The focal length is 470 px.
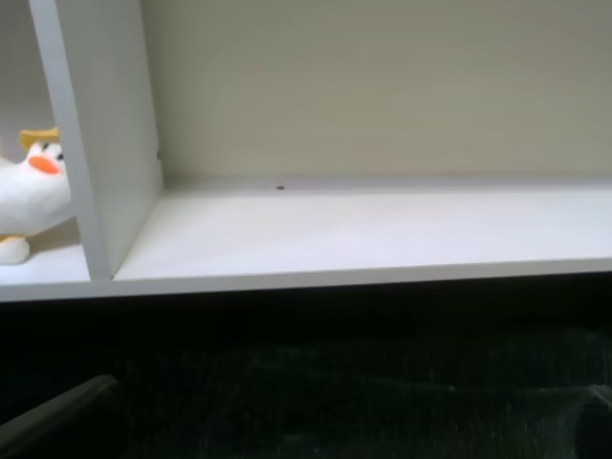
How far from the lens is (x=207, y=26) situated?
1.414 ft

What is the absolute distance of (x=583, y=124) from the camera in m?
0.491

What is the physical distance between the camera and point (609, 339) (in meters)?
0.376

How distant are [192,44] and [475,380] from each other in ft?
1.219

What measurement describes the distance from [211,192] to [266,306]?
11.9 centimetres

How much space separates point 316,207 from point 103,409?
0.338 m

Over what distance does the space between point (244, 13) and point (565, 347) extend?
0.397 meters

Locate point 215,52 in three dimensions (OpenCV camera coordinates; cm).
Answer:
(-8.0, -15.9, 44.1)

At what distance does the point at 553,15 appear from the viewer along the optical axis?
1.444ft

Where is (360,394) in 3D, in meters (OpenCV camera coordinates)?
(0.039, 0.118, 0.330)

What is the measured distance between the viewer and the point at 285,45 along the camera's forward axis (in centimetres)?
44.1

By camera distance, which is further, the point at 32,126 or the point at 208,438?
the point at 32,126

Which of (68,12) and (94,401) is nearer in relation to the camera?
(94,401)

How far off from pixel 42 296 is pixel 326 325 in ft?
0.687

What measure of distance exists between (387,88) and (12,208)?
1.077 feet

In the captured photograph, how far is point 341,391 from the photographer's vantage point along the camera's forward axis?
0.334 meters

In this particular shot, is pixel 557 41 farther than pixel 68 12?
Yes

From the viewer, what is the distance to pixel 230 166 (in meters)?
0.491

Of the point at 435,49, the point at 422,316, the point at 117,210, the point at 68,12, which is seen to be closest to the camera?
the point at 68,12

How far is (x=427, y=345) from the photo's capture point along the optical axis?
37.6cm

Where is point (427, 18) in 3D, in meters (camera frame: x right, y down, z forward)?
(0.114, -0.197, 0.437)

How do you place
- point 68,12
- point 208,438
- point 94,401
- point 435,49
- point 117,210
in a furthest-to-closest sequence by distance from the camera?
point 435,49
point 117,210
point 208,438
point 68,12
point 94,401

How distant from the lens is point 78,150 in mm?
274
